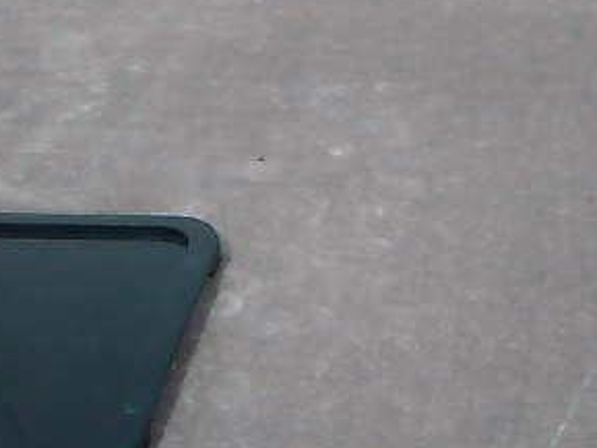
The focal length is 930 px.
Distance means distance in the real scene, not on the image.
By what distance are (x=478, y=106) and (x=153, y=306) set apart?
0.240m

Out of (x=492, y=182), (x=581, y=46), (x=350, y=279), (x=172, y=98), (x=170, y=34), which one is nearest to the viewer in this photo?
(x=350, y=279)

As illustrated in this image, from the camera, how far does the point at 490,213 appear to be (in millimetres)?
412

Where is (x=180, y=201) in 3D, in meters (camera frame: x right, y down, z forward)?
(-0.054, -0.010, 0.434)

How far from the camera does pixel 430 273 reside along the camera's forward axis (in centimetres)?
37.4

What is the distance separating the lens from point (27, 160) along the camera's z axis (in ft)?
1.563

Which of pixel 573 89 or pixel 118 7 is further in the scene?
pixel 118 7

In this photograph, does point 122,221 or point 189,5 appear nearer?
point 122,221

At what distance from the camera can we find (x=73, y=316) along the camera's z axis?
35.4cm

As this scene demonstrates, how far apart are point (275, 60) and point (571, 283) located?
27.8cm

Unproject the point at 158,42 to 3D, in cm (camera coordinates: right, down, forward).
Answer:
(-9.1, -11.8, 61.8)

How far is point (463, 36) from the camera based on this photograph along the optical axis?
60.7 centimetres

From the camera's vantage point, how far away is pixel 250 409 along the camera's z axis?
12.14 inches

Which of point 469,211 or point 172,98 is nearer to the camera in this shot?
point 469,211

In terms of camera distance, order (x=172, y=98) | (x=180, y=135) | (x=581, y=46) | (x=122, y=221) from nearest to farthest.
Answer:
(x=122, y=221)
(x=180, y=135)
(x=172, y=98)
(x=581, y=46)

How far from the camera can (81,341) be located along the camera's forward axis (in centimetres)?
34.0

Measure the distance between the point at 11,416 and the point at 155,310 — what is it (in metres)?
0.069

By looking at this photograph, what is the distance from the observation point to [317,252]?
391 mm

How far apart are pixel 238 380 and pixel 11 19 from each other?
435mm

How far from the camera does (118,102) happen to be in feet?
1.756

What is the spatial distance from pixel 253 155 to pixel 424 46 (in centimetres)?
17.6

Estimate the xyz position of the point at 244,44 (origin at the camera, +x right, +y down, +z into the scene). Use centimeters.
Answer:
(-3.4, -11.6, 60.8)

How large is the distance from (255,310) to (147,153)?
152 millimetres
